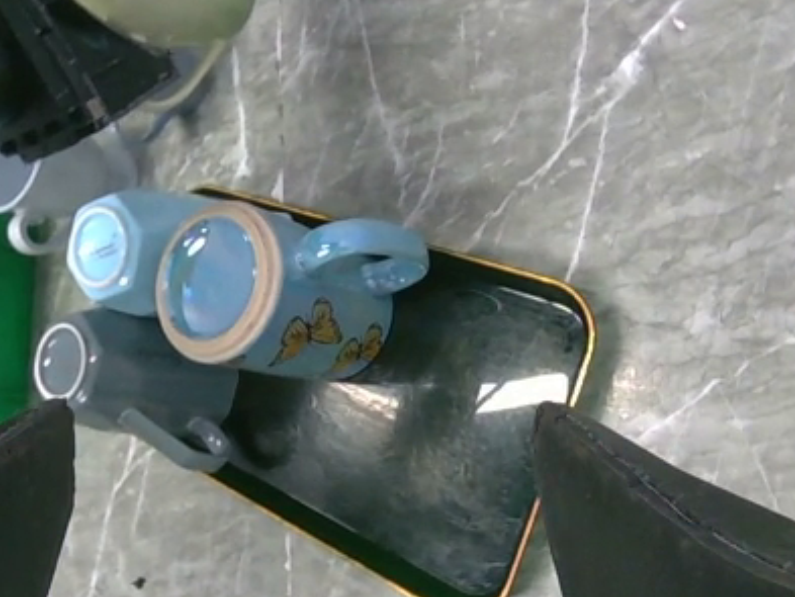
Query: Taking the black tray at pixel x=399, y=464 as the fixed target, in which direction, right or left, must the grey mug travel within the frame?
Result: right
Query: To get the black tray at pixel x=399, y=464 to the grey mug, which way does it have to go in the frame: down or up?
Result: up
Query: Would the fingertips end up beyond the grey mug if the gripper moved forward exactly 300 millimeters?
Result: Yep
